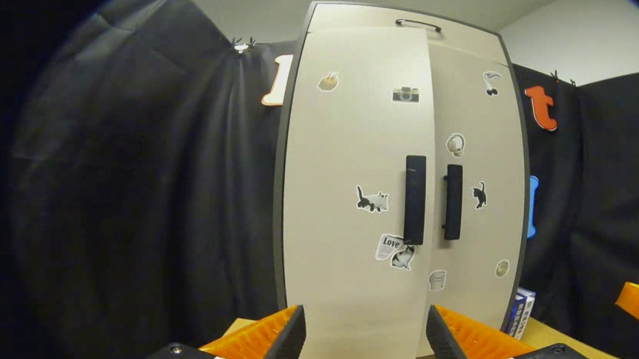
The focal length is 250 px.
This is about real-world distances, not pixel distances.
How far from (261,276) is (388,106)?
0.819 metres

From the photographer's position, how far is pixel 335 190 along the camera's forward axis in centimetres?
35.1

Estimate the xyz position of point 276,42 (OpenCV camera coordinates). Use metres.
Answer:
(-0.242, -0.741, 0.992)

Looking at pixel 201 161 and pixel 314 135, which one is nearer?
pixel 314 135

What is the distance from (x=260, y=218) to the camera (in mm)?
887

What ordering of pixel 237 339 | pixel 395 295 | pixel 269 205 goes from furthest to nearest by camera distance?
pixel 269 205, pixel 395 295, pixel 237 339

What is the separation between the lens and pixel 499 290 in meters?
0.328

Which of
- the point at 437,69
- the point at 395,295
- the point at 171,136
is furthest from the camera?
the point at 171,136

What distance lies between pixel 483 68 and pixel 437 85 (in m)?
0.143

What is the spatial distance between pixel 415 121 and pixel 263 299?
895 mm

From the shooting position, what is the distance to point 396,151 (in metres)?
0.327

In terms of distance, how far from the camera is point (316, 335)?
1.081 feet

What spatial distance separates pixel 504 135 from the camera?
0.359m

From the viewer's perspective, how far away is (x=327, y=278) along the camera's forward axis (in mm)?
339

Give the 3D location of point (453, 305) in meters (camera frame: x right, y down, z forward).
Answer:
(0.230, 0.254, 0.330)

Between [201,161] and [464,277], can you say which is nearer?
[464,277]

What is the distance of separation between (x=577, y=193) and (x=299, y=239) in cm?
111.1

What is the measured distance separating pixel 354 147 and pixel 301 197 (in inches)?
4.47

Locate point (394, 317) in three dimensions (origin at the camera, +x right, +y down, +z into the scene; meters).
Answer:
(0.102, 0.231, 0.295)

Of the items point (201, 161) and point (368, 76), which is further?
point (201, 161)

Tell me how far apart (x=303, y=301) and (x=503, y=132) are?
49.5cm

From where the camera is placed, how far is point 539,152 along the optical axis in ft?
2.293

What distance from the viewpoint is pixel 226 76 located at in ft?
3.075
